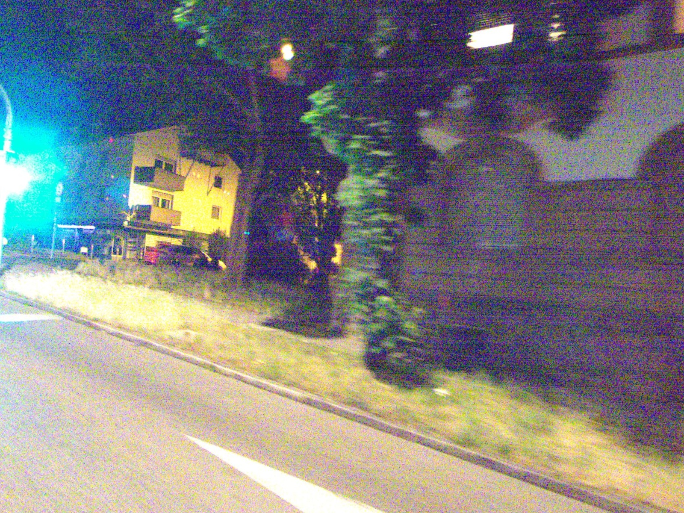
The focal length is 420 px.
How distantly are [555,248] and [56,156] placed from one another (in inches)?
1658

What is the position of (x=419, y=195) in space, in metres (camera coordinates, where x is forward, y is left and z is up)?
(8.12, -1.49, 1.13)

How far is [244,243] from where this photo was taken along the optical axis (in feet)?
45.2

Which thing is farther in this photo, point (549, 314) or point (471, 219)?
point (471, 219)

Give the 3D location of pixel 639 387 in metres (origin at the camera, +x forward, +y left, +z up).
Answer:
(6.10, -4.35, -1.84)

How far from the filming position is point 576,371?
6.48 meters

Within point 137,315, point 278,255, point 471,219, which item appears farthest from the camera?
point 278,255

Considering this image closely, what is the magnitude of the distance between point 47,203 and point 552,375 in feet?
140

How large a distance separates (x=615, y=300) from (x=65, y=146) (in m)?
41.8

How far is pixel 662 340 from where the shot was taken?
19.6ft

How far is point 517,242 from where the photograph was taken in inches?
288

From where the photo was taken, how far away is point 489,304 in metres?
7.29

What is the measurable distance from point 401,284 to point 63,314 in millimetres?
6135

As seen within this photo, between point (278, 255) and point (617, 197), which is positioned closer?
point (617, 197)

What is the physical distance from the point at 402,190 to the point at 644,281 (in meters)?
3.94

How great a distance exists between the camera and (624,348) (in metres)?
6.21

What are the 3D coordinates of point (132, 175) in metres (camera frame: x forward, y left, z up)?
(31.10, 15.33, 5.65)

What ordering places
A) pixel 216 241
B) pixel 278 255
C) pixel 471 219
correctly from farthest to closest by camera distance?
1. pixel 216 241
2. pixel 278 255
3. pixel 471 219

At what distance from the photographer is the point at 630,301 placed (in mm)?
6261

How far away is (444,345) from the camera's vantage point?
7596 millimetres

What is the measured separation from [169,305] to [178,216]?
26.5 m

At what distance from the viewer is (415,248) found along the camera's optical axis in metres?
8.08

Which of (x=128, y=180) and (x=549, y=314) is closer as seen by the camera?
(x=549, y=314)
